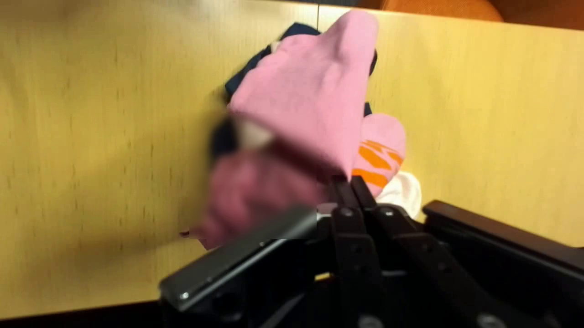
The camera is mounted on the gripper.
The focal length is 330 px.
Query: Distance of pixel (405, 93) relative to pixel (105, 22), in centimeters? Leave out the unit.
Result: 46.2
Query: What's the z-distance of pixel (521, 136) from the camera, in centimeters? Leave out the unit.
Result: 64.4
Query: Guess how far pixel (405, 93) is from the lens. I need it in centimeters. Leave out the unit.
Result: 56.8
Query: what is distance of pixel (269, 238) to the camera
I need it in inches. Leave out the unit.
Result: 4.3
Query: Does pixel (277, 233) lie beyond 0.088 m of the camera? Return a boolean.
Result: True
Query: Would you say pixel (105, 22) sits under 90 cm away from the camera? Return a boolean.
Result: True
